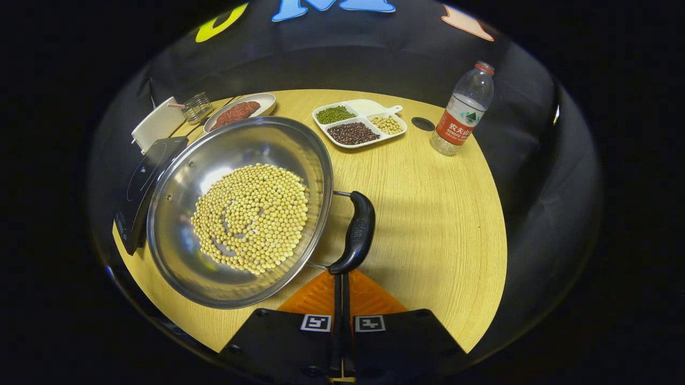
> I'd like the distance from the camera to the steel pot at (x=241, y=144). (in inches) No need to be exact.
9 inches
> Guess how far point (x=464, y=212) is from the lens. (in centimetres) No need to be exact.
21 centimetres
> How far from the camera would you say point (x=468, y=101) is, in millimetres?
169 millimetres
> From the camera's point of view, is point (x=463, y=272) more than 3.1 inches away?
yes
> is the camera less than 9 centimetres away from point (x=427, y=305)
no
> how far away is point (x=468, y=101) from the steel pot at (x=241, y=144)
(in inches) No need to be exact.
14 inches
